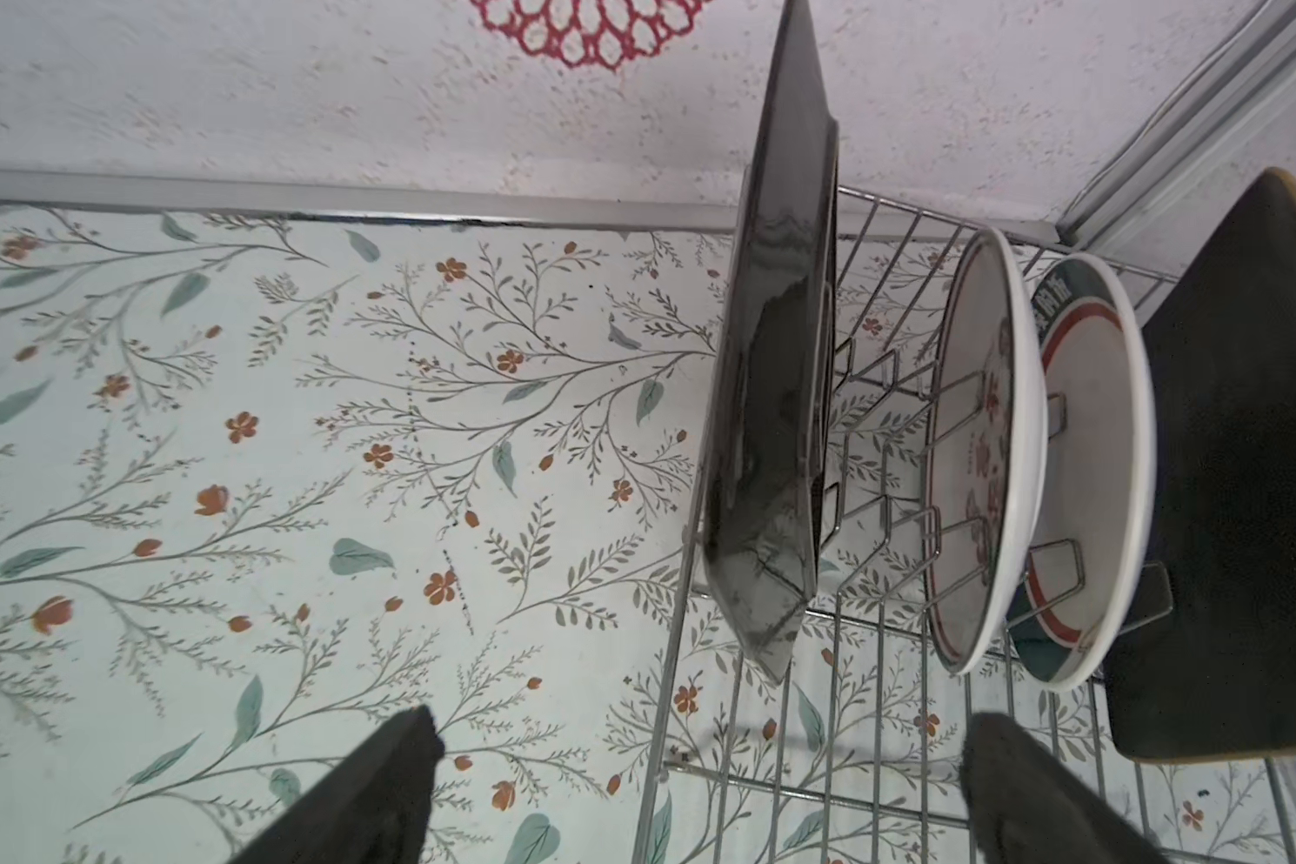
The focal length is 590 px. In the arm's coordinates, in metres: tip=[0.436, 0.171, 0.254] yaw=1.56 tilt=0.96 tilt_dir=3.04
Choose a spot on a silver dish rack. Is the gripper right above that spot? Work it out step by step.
Silver dish rack: pixel (758, 770)
Spot straight below the gripper: (637, 744)
Gap right in the image ≈ 0.064 m
Gap up in the image ≈ -0.011 m
Image right, in the arm's axes = (cos(yaw), sin(yaw)) = (cos(1.56), sin(1.56)) = (0.011, 1.000)
Image up, in the arm's axes = (-sin(yaw), cos(yaw)) = (-1.000, 0.011)
Move = gap right * image right + gap up * image up = 0.064 * (0.011, 1.000) + (-0.011) * (-1.000, 0.011) = (0.012, 0.064) m
Goal = tip + move = (0.436, 0.171) + (0.012, 0.064) = (0.448, 0.235) m
Distance to move = sqrt(0.012^2 + 0.064^2) = 0.065 m
Lined up (within 0.02 m)? 0.065 >= 0.02, so no
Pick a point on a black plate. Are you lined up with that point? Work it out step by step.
Black plate: pixel (782, 263)
Spot straight below the gripper: (637, 744)
Gap right in the image ≈ 0.025 m
Gap up in the image ≈ 0.109 m
Image right, in the arm's axes = (cos(yaw), sin(yaw)) = (cos(1.56), sin(1.56)) = (0.011, 1.000)
Image up, in the arm's axes = (-sin(yaw), cos(yaw)) = (-1.000, 0.011)
Move = gap right * image right + gap up * image up = 0.025 * (0.011, 1.000) + 0.109 * (-1.000, 0.011) = (-0.109, 0.026) m
Goal = tip + move = (0.436, 0.171) + (-0.109, 0.026) = (0.327, 0.197) m
Distance to move = sqrt((-0.109)^2 + 0.026^2) = 0.112 m
Lined up (within 0.02 m)? 0.112 >= 0.02, so no
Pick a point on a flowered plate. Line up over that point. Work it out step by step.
Flowered plate: pixel (985, 465)
Spot straight below the gripper: (637, 744)
Gap right in the image ≈ 0.175 m
Gap up in the image ≈ 0.122 m
Image right, in the arm's axes = (cos(yaw), sin(yaw)) = (cos(1.56), sin(1.56)) = (0.011, 1.000)
Image up, in the arm's axes = (-sin(yaw), cos(yaw)) = (-1.000, 0.011)
Move = gap right * image right + gap up * image up = 0.175 * (0.011, 1.000) + 0.122 * (-1.000, 0.011) = (-0.120, 0.176) m
Goal = tip + move = (0.436, 0.171) + (-0.120, 0.176) = (0.316, 0.347) m
Distance to move = sqrt((-0.120)^2 + 0.176^2) = 0.213 m
Lined up to begin with (within 0.02 m)? 0.213 >= 0.02, so no
